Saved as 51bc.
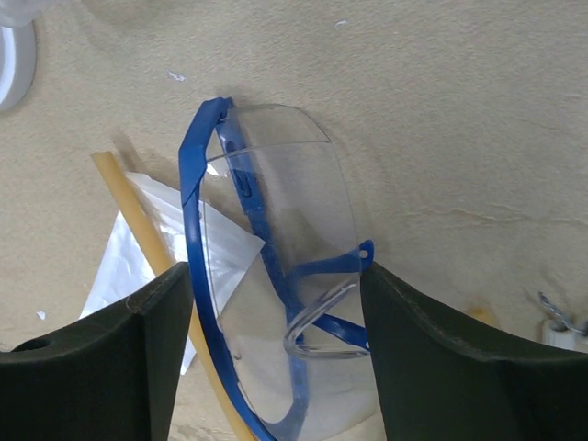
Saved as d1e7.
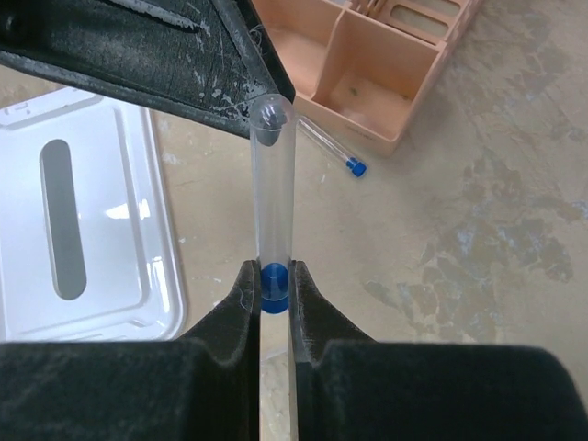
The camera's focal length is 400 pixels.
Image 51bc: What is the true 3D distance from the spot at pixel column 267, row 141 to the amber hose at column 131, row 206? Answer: 6.3 cm
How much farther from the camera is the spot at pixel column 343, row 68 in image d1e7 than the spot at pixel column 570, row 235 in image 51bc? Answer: 23.2 cm
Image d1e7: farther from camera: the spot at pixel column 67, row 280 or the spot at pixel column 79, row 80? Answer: the spot at pixel column 67, row 280
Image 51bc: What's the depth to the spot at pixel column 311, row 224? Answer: 15.6 cm
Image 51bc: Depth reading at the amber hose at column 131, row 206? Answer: 16.0 cm
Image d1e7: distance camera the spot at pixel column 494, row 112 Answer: 37.3 cm
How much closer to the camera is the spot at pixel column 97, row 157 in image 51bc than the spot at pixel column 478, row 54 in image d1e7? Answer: 22.8 cm
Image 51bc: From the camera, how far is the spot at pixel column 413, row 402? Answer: 9.0 cm
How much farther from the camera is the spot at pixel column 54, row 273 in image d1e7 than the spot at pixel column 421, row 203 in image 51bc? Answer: 24.5 cm
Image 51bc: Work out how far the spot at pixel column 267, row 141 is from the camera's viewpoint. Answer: 14.5 cm
